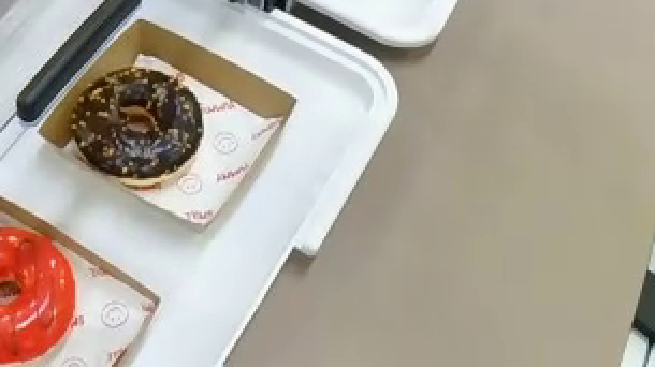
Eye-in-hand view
> Would a gripper starting at the left edge of the image have less or more risk of hitting the red donut at (7, 284) than one at the right edge?
Options: more | less
more
> With zero at the image's left edge, would a horizontal ruler reading at the dark donut at (136, 119) exceed one at the red donut at (7, 284)?
Options: no | yes
yes
> From the camera's own point of view, is the dark donut at (136, 119) toward its right or left?
Options: left | right
left
